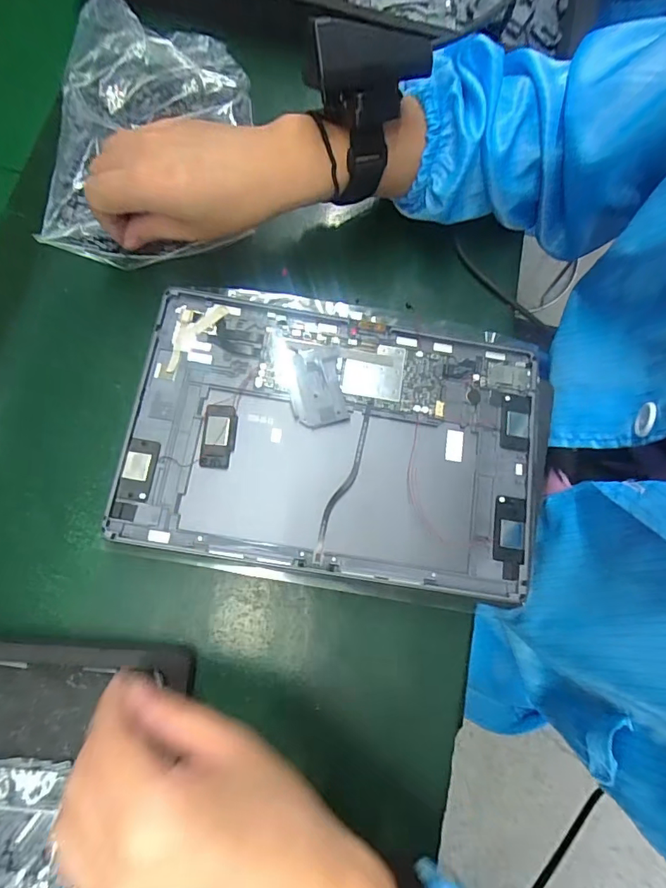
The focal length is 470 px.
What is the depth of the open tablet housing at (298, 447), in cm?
30.2
